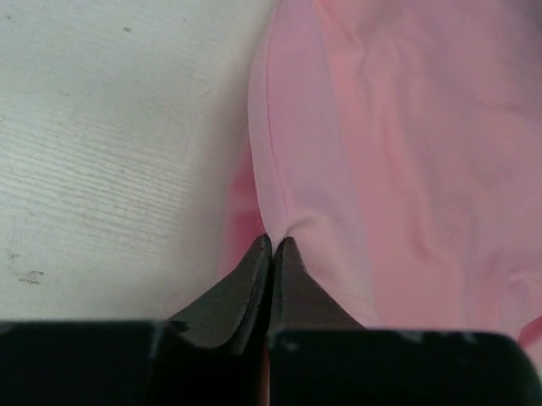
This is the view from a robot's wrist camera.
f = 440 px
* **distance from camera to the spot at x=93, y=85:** 21.8 cm.
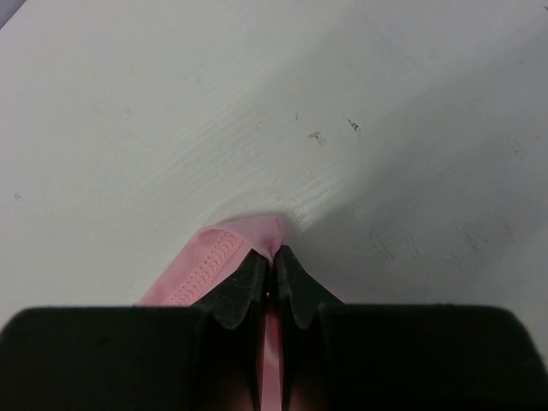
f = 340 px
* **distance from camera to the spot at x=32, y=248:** 19.2 cm.
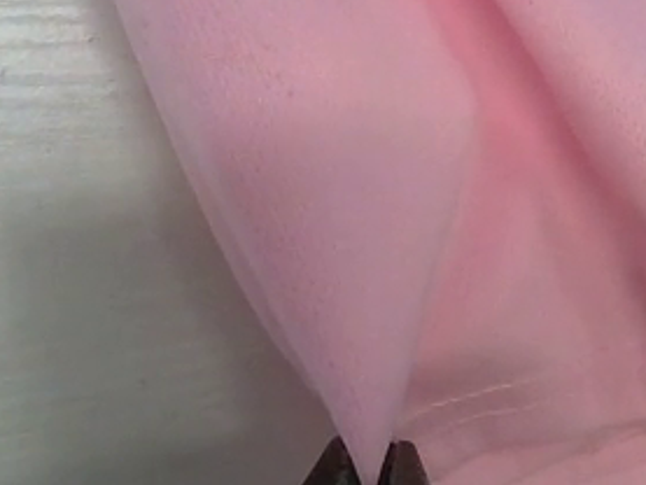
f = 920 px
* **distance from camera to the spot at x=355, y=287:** 15.6 cm.
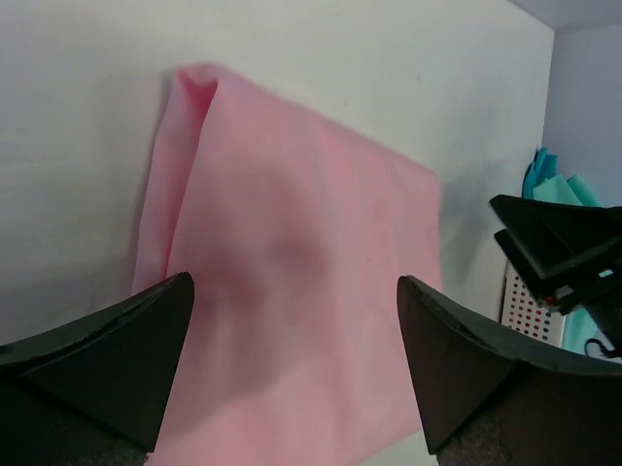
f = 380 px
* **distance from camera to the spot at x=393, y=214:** 28.3 cm.
